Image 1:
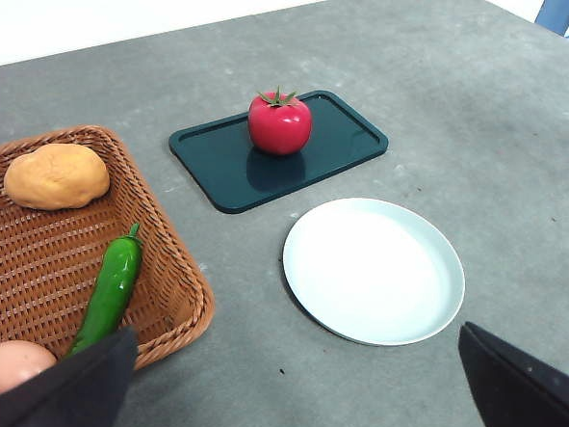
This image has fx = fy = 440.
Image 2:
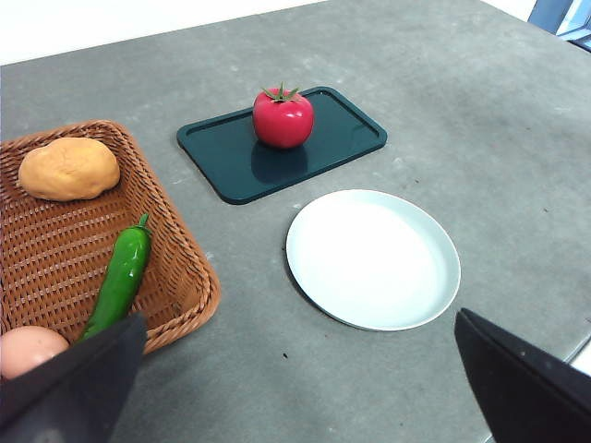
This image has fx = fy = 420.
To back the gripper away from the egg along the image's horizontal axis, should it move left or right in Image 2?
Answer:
right
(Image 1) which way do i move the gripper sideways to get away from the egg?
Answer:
right
